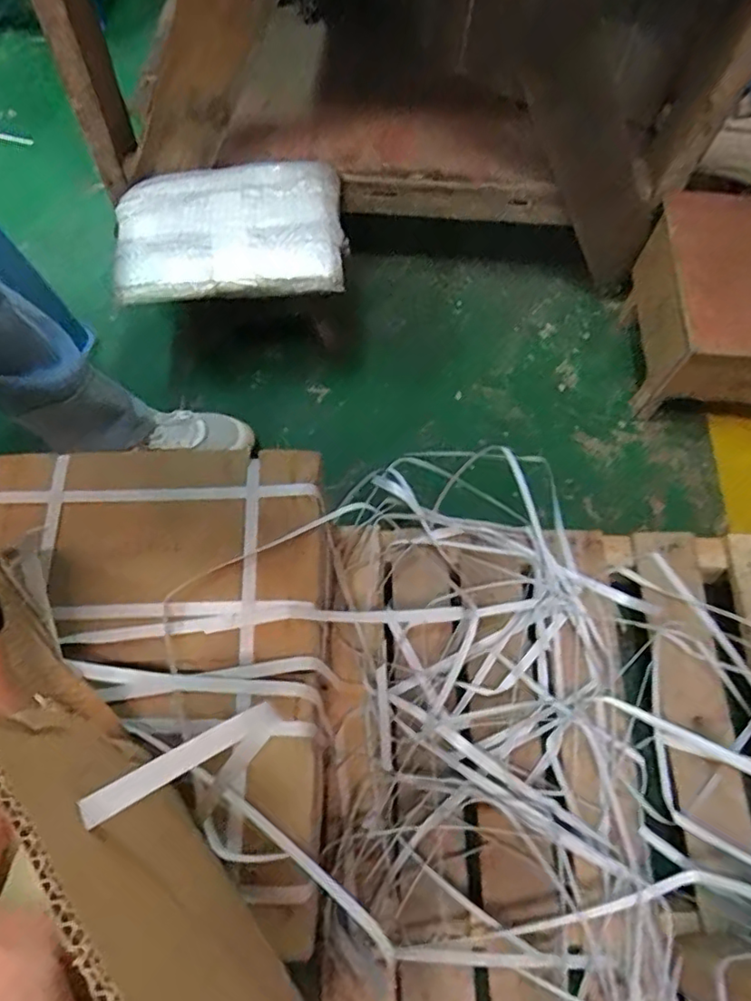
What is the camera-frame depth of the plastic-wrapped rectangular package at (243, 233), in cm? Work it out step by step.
Edges: (115, 244), (344, 231)
True size parallel to the image plane ~ 31.4 cm
Size in pixels = sqrt((344 - 115)**2 + (244 - 231)**2) = 229 px
Focal length ~ 610 px
Depth = focal length * true size / size in pixels = 610 * 31.4 / 229 = 83.6 cm
